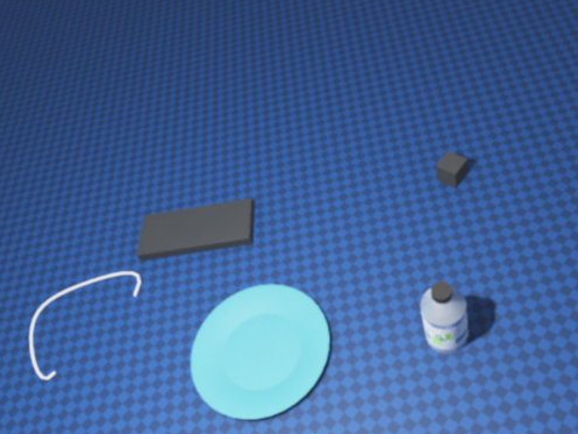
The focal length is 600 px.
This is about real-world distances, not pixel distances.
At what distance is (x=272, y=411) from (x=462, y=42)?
0.908 meters

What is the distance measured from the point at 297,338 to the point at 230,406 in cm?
15.3

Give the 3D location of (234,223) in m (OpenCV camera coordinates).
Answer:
(-0.104, 0.014, 1.172)

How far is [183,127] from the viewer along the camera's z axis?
141.4 centimetres

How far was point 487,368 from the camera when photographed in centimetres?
89.6

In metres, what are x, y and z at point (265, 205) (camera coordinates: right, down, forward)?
(-0.045, -0.023, 1.210)

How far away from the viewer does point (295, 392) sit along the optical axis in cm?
94.5

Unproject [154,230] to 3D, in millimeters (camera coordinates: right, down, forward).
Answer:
(-264, 28, 1216)

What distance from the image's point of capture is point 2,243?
4.404 feet

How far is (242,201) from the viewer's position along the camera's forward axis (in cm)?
120.0

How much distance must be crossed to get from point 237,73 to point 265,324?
0.690 meters

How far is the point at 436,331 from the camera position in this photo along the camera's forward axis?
0.871 m

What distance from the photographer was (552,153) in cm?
109.7

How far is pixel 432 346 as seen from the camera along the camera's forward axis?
93.4 centimetres

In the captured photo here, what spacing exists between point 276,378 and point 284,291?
6.13 inches

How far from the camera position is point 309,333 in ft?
3.296
